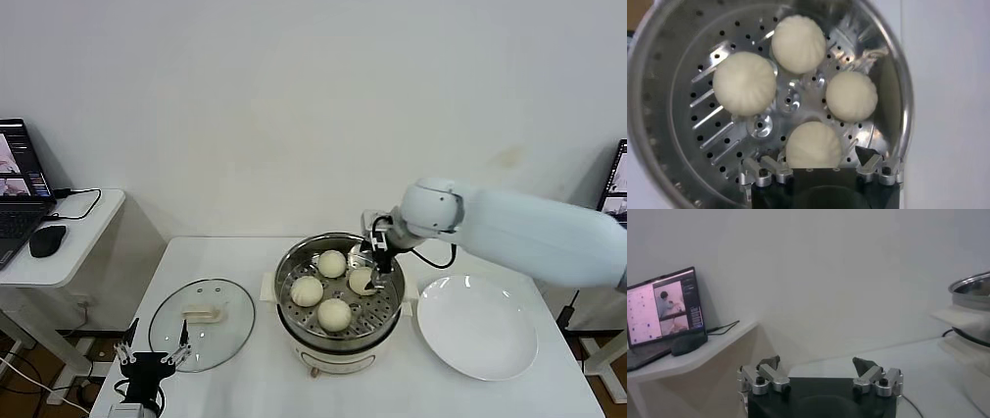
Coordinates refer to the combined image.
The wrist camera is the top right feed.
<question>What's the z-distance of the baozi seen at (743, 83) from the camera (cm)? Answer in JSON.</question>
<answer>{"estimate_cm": 20.4}</answer>
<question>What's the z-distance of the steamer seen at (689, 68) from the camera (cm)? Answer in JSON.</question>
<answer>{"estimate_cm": 22.9}</answer>
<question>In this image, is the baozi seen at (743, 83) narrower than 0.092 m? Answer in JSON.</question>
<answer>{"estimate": true}</answer>
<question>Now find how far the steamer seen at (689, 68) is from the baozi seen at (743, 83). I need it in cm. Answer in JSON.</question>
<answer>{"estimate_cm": 8.4}</answer>
